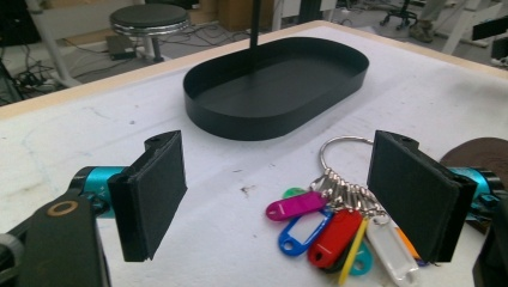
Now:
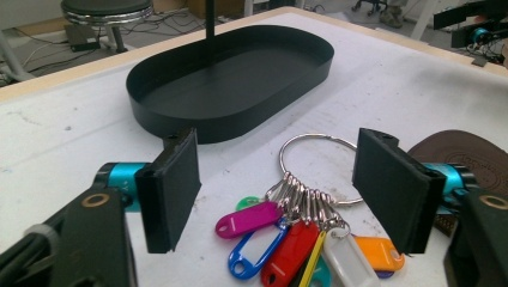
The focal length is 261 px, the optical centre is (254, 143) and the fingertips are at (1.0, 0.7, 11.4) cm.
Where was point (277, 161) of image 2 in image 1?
[318, 159]
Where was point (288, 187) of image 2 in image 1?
[329, 180]
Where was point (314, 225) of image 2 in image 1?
[357, 212]
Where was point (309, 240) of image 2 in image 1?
[353, 225]
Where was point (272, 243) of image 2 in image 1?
[318, 226]
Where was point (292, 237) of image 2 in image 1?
[336, 223]
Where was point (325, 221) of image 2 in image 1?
[366, 211]
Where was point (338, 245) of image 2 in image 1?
[380, 231]
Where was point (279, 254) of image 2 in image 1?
[325, 236]
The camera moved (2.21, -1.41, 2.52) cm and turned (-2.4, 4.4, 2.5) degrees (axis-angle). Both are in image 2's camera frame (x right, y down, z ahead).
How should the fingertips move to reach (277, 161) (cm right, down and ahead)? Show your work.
In image 1: (318, 159)
Lens distortion: small
With the camera's turn undone = (318, 159) rotated by (2.4, -4.4, -2.5) degrees = (297, 146)
Disparity in x = 297 - 277 = 20 px
Pixels from centre = 297 - 254 = 43 px
Depth = (focal length × move right - pixels from centre × move ahead) / disparity = (261 × 2.21 - 43 × 2.52) / 20 = (576.81 - 108.36) / 20 = 468.45 / 20 = 23.4 cm
Right of the camera = (x - centre x) × depth / focal length = (277 - 254) × 23.4 / 261 = 2.1 cm
Down from the camera = (y - centre y) × depth / focal length = (161 - 143) × 23.4 / 261 = 1.6 cm
From the fingertips = (right, down, depth) - fingertips = (2.1, 1.6, 23.4) - (1.0, 0.7, 11.4) = (1.1, 0.9, 12.0) cm
Would closing now pinch that exact spot? no
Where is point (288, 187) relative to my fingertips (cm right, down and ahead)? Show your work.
In image 1: (329, 180)
Lens distortion: small
With the camera's turn undone = (329, 180) rotated by (2.4, -4.4, -2.5) degrees = (309, 166)
Disparity in x = 309 - 288 = 21 px
Pixels from centre = 309 - 254 = 55 px
Depth = (focal length × move right - pixels from centre × move ahead) / disparity = (261 × 2.21 - 55 × 2.52) / 21 = (576.81 - 138.6) / 21 = 438.21 / 21 = 20.9 cm
Right of the camera = (x - centre x) × depth / focal length = (288 - 254) × 20.9 / 261 = 2.7 cm
Down from the camera = (y - centre y) × depth / focal length = (187 - 143) × 20.9 / 261 = 3.5 cm
From the fingertips = (right, down, depth) - fingertips = (2.7, 3.5, 20.9) - (1.0, 0.7, 11.4) = (1.7, 2.8, 9.5) cm
Would closing now pinch that exact spot? no
